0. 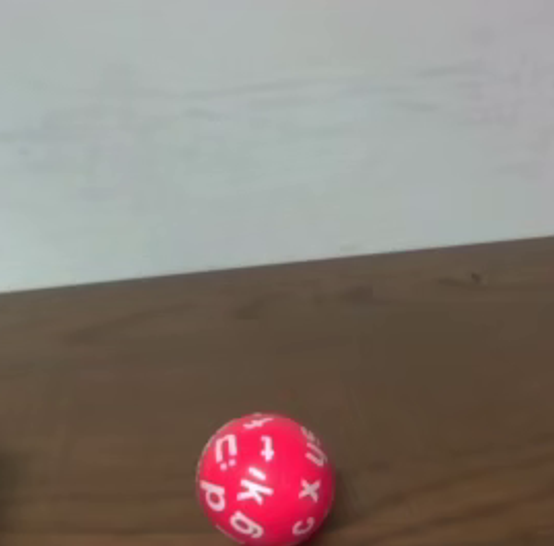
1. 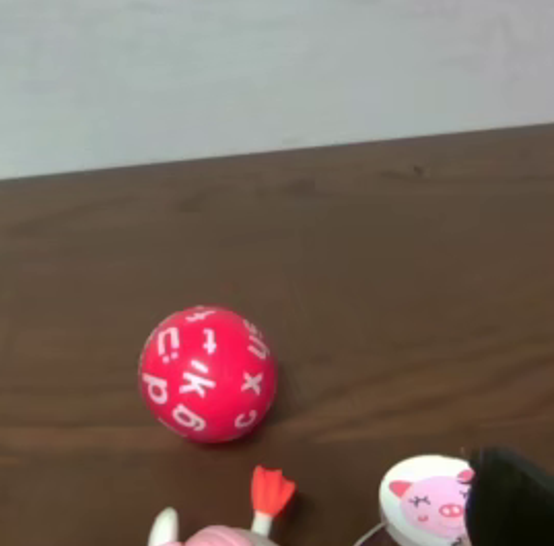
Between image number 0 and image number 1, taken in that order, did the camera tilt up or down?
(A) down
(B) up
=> A
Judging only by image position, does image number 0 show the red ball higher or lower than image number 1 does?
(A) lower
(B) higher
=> A
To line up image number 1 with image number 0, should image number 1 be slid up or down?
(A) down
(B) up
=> A
